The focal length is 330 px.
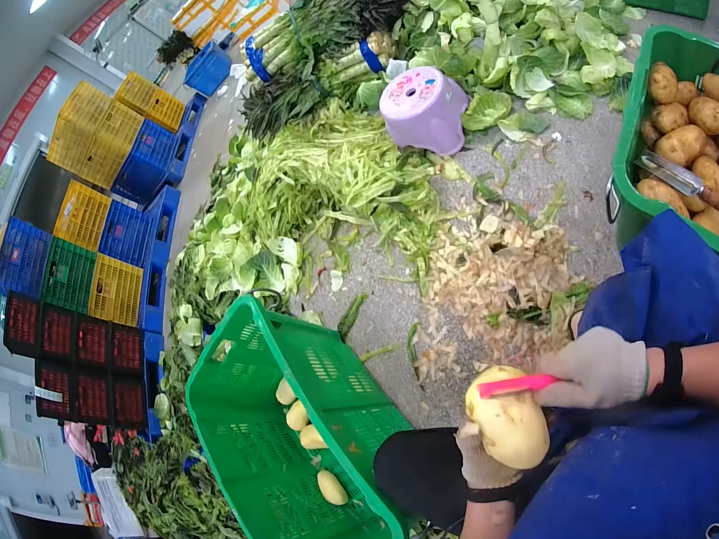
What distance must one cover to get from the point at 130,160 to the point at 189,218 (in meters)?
0.904

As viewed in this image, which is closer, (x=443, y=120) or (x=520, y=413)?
(x=520, y=413)

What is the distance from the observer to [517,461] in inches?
10.32

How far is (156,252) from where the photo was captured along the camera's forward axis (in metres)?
2.077

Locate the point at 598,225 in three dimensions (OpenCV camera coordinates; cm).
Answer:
(59.0, -10.0, 65.4)

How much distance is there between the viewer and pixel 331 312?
3.530 ft

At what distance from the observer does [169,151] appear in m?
2.451

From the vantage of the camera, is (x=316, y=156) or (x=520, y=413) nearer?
(x=520, y=413)

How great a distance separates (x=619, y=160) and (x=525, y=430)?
0.403 meters

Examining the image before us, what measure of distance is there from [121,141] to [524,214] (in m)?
2.824

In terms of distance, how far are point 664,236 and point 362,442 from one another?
62.8cm

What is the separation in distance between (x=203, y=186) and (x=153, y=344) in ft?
3.625

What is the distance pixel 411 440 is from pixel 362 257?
682mm

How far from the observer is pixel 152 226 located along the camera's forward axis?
218.4 centimetres

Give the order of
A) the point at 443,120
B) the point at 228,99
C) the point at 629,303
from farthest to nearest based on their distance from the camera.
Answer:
the point at 228,99
the point at 443,120
the point at 629,303

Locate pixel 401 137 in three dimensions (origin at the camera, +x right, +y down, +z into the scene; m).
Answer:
(0.125, -0.409, 0.959)

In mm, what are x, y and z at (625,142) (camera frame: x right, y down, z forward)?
(399, -189, 349)

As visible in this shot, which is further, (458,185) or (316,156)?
(316,156)

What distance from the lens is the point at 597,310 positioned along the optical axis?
0.375 metres

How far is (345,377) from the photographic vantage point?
0.791 m

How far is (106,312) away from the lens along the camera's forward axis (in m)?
1.665

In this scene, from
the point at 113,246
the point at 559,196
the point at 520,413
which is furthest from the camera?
the point at 113,246

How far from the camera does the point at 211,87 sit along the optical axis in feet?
8.389
